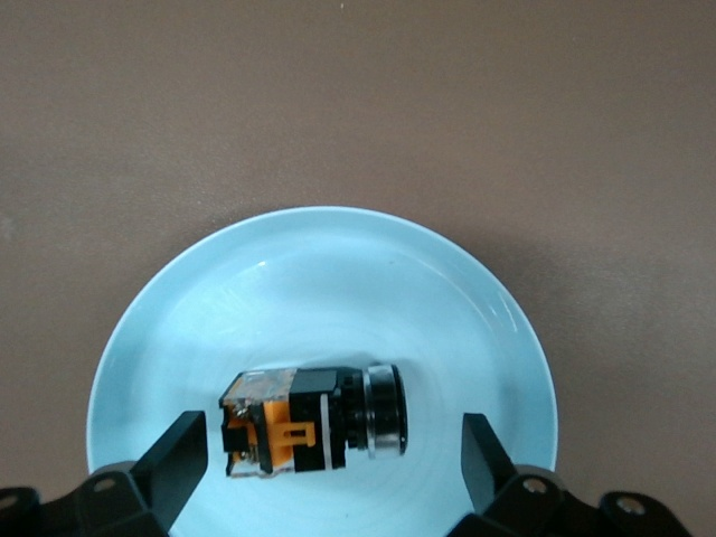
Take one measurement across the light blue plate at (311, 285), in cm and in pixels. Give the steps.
Real span ≈ 17.7 cm
Opposite edges: (97, 371), (548, 371)
Apparent span = 548 - 97 = 451 px
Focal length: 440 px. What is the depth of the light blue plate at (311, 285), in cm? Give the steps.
Distance = focal length × real span / apparent span = 440 × 17.7 / 451 = 17.3 cm
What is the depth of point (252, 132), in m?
0.179
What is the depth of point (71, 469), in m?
0.185
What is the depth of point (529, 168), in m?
0.186
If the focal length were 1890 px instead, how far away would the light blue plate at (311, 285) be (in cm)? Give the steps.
Distance = focal length × real span / apparent span = 1890 × 17.7 / 451 = 74.2 cm
